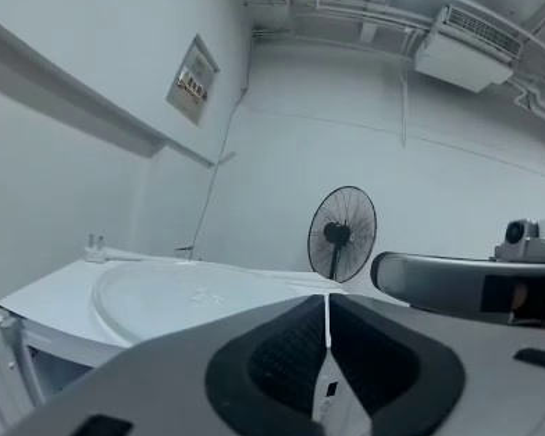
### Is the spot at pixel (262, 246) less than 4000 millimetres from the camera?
yes

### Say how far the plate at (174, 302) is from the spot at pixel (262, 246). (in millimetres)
about 1639 millimetres

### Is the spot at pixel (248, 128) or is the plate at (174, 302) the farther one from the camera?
the spot at pixel (248, 128)

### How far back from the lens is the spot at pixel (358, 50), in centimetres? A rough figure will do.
about 168 centimetres

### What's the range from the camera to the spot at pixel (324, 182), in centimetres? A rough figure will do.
about 179 centimetres

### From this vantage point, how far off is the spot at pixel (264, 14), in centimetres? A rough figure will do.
about 153 centimetres

